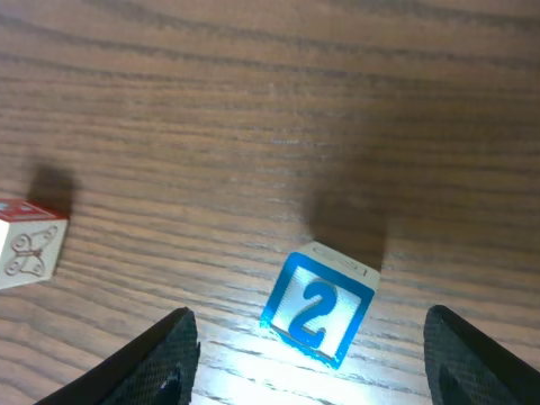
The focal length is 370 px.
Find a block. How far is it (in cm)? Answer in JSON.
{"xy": [6, 231], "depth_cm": 14.4}
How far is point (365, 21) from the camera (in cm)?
14.0
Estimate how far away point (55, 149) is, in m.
0.17
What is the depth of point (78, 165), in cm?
17.1
